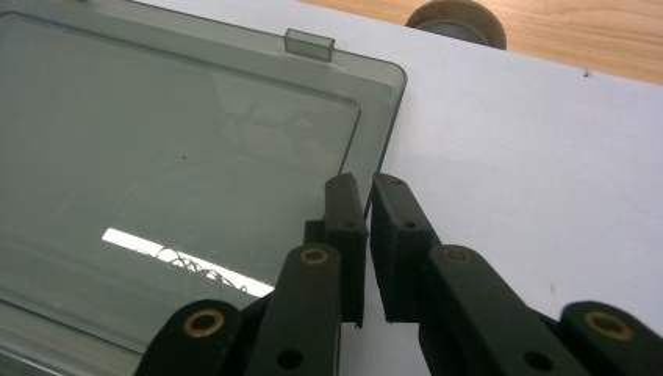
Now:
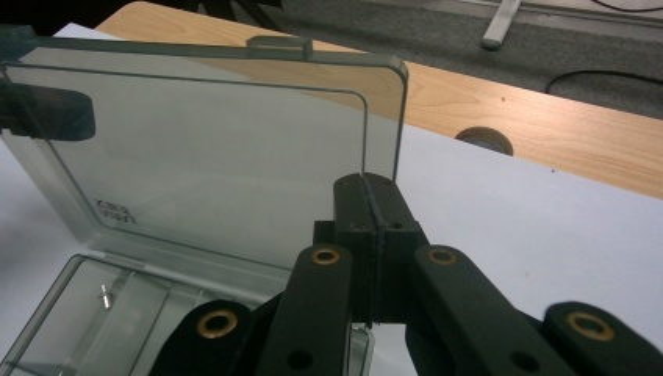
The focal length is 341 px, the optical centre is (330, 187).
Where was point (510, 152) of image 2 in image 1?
[500, 43]
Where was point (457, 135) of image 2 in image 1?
[409, 19]
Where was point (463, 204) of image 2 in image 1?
[433, 159]
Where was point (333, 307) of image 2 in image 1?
on the gripper
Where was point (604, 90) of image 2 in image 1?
out of view
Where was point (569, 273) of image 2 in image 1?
[626, 271]
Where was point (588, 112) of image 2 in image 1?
out of view
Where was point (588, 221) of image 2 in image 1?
[652, 166]
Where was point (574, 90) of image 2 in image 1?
out of view
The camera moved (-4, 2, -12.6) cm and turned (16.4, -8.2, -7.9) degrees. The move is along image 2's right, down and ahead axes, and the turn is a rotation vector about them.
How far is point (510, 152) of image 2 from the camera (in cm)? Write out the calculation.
In image 1: (500, 43)
Lens distortion: small
Corrected for the turn = (500, 43) rotated by (-16.4, 8.2, 7.9) degrees = (564, 168)
Parallax in x = 564 − 510 = 54 px
Pixels from centre = 564 − 330 = 234 px
Depth = (focal length × move right − pixels from centre × move ahead) / parallax = (341 × (-4) − 234 × (-12.6)) / 54 = (-1364 − (-2948.4)) / 54 = 1584.4 / 54 = 29.3 cm
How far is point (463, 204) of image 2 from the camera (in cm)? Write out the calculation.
In image 1: (433, 159)
Lens distortion: small
Corrected for the turn = (433, 159) rotated by (-16.4, 8.2, 7.9) degrees = (489, 278)
Parallax in y = 278 − 204 = 74 px
Pixels from centre = 278 − 187 = 91 px
Depth = (focal length × move down − pixels from centre × move ahead) / parallax = (341 × 2 − 91 × (-12.6)) / 74 = (682 − (-1146.6)) / 74 = 1828.6 / 74 = 24.7 cm
